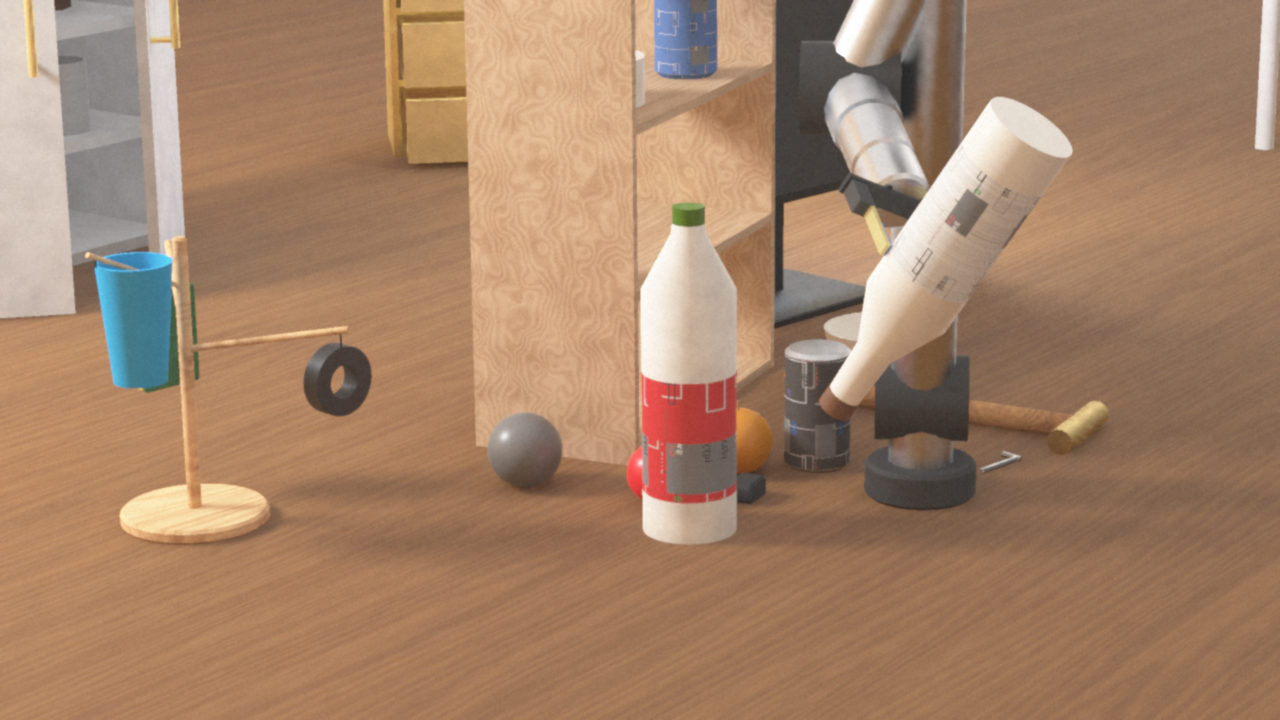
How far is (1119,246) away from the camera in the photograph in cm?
363.3

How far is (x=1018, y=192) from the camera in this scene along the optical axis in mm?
2161

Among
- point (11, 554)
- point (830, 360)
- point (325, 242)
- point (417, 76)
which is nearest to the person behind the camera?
point (11, 554)

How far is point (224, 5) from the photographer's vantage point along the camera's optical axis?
564.4 centimetres

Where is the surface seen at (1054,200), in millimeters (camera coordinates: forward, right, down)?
(3892, 584, -225)

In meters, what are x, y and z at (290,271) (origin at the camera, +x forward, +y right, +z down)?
(3.547, -0.449, -0.114)

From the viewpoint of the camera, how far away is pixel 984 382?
3.047 m

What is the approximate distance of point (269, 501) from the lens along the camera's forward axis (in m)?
2.686

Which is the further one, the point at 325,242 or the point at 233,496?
the point at 325,242

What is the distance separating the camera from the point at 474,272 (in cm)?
279.5

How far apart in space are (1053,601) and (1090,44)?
285.0cm

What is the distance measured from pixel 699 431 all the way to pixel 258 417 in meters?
0.623

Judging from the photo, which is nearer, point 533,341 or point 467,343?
point 533,341

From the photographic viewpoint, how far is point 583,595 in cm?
243.7

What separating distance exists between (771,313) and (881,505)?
1.585 ft

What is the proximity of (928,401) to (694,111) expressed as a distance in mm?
583

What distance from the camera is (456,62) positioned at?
161.57 inches

